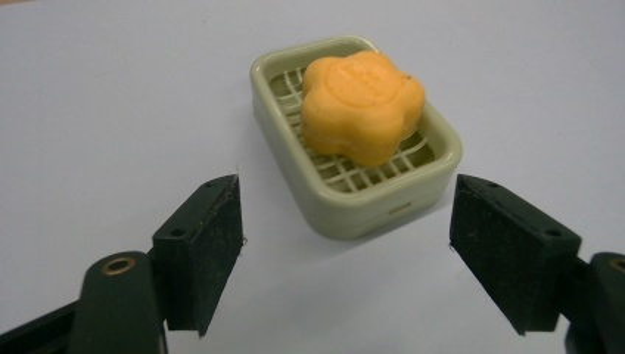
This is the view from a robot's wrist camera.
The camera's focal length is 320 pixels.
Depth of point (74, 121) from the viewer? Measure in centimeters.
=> 21.2 cm
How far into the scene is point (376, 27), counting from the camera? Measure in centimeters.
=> 28.1 cm
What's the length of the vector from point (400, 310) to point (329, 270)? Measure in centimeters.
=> 3.7 cm
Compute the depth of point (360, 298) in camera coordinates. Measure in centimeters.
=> 15.0 cm
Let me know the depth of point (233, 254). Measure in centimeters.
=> 8.9 cm
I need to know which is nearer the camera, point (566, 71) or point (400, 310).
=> Point (400, 310)
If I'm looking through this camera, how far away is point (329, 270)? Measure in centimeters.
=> 15.8 cm
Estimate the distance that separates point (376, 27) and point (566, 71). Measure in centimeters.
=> 15.5 cm
